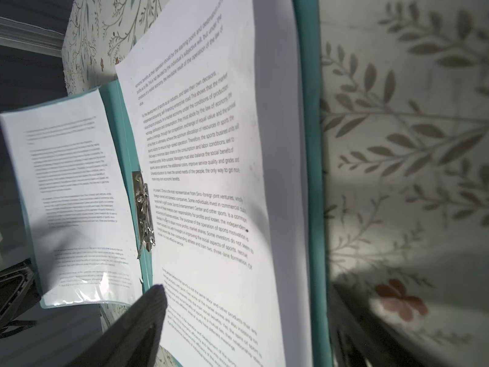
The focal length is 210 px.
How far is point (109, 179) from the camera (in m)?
0.263
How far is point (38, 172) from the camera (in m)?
0.270
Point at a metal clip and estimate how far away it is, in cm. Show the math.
Location: (140, 187)
Opposite edges: (141, 175), (146, 248)
Size in pixels = √((146 - 141)² + (248 - 175)²) = 73 px
Real size ≈ 8.5 cm
Distance from the camera = focal length · real size / size in pixels = 210 · 8.5 / 73 = 24.5 cm
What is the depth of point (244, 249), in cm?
12.6
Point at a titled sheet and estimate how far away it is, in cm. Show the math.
Location: (59, 139)
Opposite edges: (50, 104), (98, 301)
Size in pixels = √((98 - 50)² + (301 - 104)²) = 203 px
Real size ≈ 25.6 cm
Distance from the camera = focal length · real size / size in pixels = 210 · 25.6 / 203 = 26.5 cm
